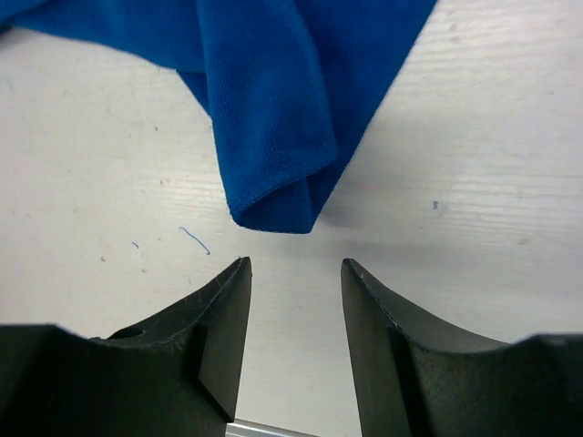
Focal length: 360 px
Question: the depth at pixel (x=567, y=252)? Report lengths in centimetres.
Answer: About 16.3 cm from the camera.

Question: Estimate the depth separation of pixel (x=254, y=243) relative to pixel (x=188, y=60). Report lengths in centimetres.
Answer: It's 3.7 cm farther away.

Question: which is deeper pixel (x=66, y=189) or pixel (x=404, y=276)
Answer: Pixel (x=66, y=189), by depth.

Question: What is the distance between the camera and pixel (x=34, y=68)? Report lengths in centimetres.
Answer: It's about 20.7 cm away.

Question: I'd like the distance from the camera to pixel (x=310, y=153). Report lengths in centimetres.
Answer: Looks like 14.0 cm.

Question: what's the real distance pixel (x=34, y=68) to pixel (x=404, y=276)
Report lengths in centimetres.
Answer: The distance is about 24.1 cm.

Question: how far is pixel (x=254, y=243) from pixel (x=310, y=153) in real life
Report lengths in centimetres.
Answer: Roughly 8.1 cm in a straight line.

